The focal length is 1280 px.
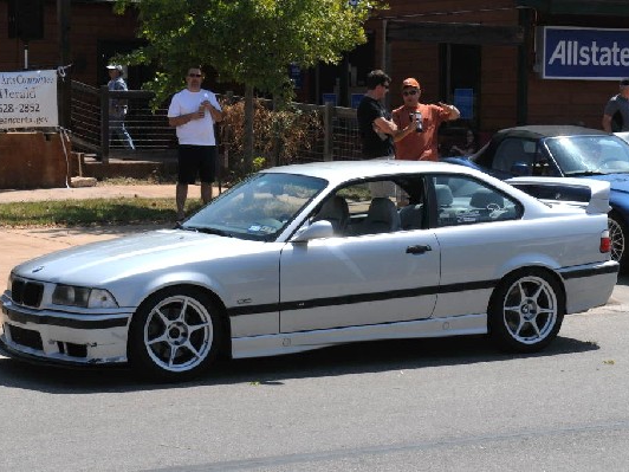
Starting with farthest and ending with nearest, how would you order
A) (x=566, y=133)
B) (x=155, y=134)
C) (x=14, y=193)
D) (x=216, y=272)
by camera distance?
(x=155, y=134) > (x=14, y=193) > (x=566, y=133) > (x=216, y=272)

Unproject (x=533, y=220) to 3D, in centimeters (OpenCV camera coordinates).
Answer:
(157, -11, 915)

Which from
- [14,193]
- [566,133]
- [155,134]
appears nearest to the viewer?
[566,133]

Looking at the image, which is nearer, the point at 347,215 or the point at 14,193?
the point at 347,215

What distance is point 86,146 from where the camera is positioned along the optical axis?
20.1m

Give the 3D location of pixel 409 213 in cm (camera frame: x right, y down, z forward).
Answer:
(66, -16, 889)

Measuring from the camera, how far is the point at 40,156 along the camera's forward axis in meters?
17.9

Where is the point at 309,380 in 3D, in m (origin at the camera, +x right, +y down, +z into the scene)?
(-0.03, 0.93, 8.27)

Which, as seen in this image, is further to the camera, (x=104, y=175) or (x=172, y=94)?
(x=104, y=175)

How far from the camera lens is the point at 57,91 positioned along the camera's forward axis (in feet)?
59.3

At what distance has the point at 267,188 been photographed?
359 inches

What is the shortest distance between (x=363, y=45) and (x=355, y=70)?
0.56 m

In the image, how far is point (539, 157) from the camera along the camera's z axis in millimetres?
13355

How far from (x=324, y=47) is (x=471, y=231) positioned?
7760 mm

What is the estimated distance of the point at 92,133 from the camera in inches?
830

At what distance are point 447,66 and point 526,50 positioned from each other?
92.8 inches

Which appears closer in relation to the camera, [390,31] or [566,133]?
[566,133]

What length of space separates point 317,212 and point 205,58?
299 inches

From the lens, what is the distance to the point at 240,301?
8014mm

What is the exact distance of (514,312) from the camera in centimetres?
905

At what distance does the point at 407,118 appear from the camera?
1275 centimetres

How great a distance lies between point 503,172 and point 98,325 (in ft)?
23.1

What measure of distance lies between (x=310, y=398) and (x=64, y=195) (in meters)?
10.2
